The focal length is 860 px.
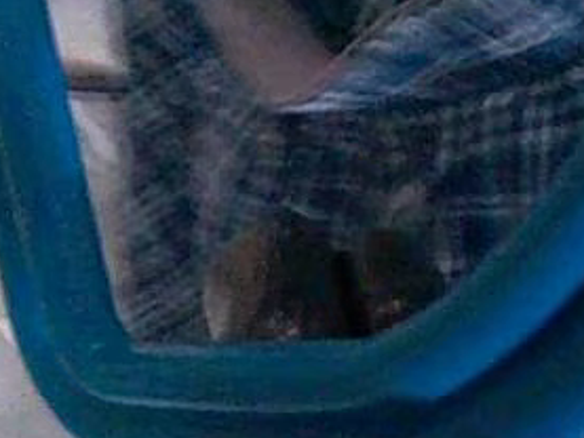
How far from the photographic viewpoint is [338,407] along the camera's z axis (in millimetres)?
65

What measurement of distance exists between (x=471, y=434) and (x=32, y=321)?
0.141 feet

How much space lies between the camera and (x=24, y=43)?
0.086 meters

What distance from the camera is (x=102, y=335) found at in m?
0.078

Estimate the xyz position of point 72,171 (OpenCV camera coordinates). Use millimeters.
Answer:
(-22, -5, 86)

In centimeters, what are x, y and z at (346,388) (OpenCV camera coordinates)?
(0.4, 1.3, 6.5)

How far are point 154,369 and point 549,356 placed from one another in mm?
32

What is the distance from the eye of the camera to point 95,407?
0.075 metres

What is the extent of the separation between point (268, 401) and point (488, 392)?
0.66 inches

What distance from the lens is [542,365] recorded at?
6.4cm

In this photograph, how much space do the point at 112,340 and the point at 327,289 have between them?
2.0 cm

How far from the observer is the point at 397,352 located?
6.6cm

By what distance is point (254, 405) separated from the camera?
0.067 metres

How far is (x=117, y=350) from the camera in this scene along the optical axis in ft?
0.251

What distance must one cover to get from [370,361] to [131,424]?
22 mm

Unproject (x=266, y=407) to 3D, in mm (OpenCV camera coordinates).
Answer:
(-2, 15, 66)

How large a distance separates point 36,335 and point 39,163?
17 millimetres

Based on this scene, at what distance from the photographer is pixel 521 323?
6.5 centimetres
